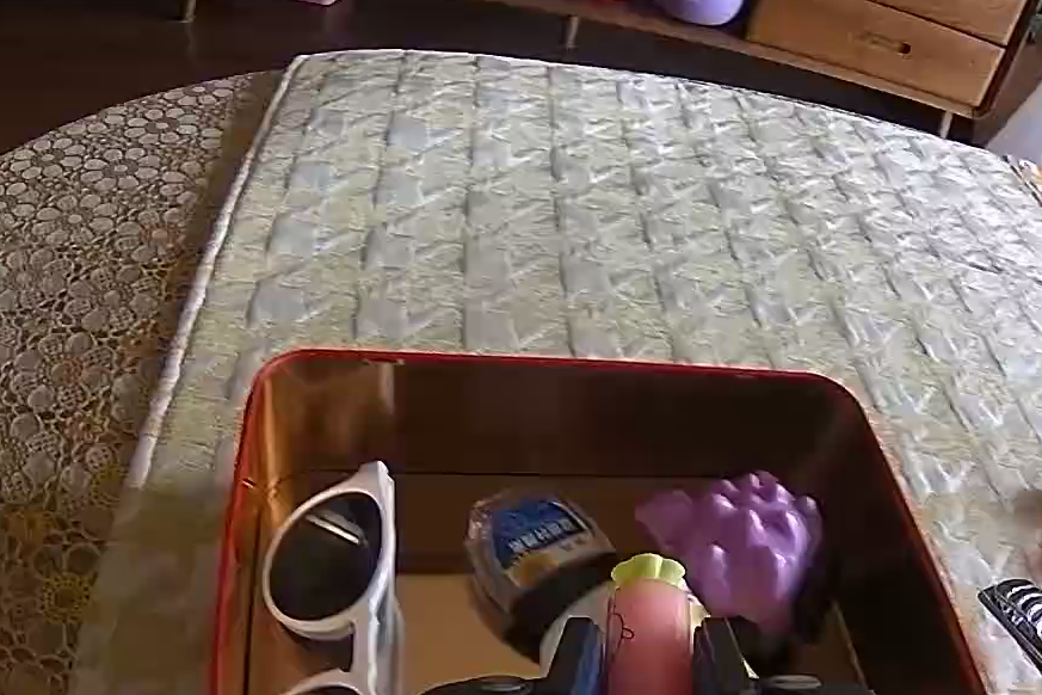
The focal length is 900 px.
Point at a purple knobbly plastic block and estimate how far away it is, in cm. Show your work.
Pixel: (744, 539)
Opposite edges: (651, 498), (805, 576)
Apparent span = √((805 − 651)² + (576 − 498)²) = 173 px
Actual span ≈ 5.0 cm
Distance = focal length × actual span ÷ apparent span = 900 × 5.0 ÷ 173 = 26.0 cm
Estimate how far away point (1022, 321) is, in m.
0.463
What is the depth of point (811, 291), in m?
0.428
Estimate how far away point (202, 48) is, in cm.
142.8
